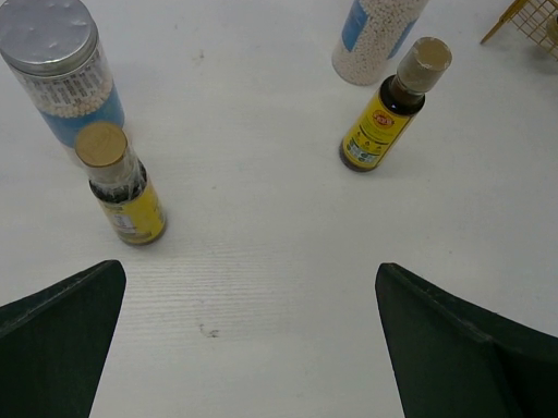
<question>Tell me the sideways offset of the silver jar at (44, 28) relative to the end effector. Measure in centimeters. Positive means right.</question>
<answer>-12.7</answer>
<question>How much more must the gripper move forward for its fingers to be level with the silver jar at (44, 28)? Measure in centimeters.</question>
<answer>16.4</answer>
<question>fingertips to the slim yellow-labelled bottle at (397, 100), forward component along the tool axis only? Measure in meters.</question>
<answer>0.186</answer>
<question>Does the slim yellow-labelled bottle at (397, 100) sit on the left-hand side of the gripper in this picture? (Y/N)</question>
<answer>N</answer>
